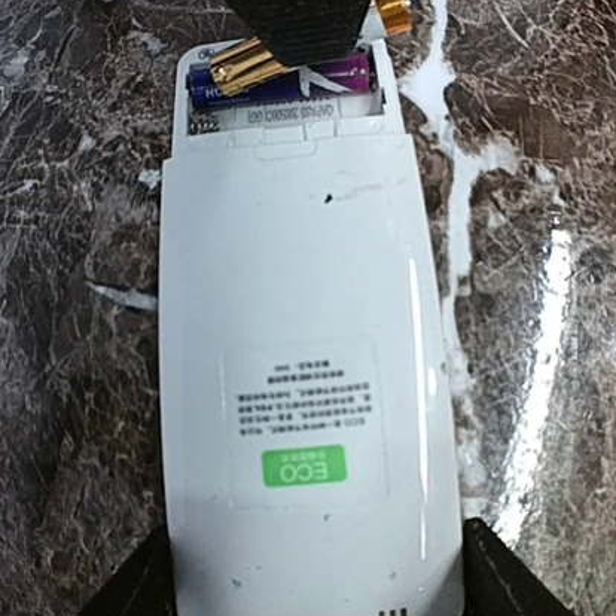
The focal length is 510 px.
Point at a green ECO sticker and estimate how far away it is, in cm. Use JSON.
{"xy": [299, 466], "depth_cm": 8.6}
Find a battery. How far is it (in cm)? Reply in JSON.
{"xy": [342, 76], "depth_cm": 11.0}
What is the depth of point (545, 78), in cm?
12.3
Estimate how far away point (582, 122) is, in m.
0.119
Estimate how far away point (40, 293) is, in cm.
11.9
